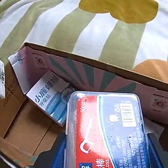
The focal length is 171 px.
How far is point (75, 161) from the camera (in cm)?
9.1
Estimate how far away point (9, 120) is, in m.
0.285
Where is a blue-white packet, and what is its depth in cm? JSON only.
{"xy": [50, 102], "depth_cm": 28.5}
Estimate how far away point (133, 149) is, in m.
0.098
